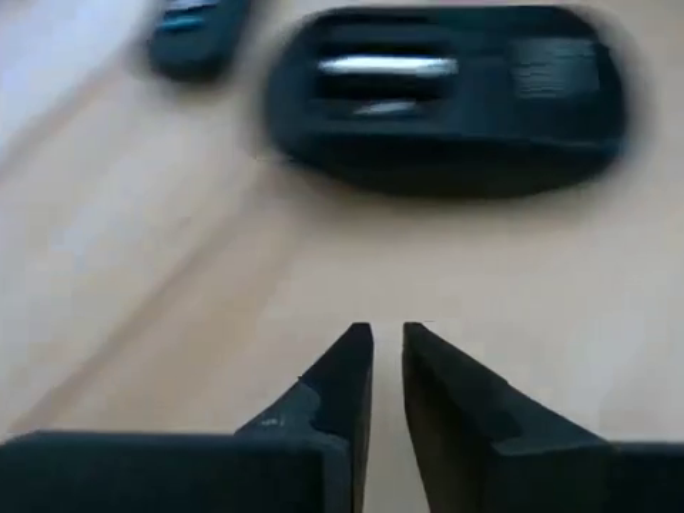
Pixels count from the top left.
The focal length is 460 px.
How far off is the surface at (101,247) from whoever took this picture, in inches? 6.0
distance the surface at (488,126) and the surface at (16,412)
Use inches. 6.1
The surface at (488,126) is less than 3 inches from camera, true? no
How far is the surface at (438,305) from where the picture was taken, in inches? 5.1
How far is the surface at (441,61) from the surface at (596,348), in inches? 3.5
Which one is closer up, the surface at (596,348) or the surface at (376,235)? surface at (596,348)
